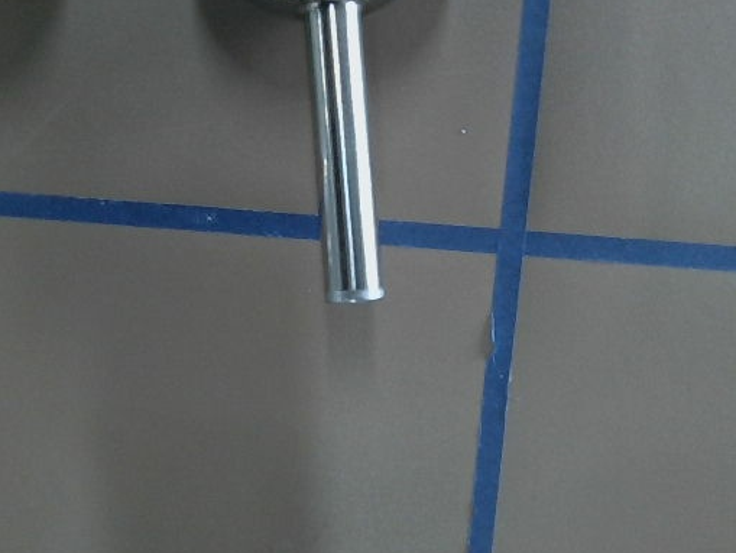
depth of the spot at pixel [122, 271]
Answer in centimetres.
26.2
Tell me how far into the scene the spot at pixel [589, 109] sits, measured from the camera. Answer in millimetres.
252
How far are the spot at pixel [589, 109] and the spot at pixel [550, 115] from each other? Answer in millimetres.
15
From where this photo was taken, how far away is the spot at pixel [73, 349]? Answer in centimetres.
26.7
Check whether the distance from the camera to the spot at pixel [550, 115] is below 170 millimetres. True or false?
false
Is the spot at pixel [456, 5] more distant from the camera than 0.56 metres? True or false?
false
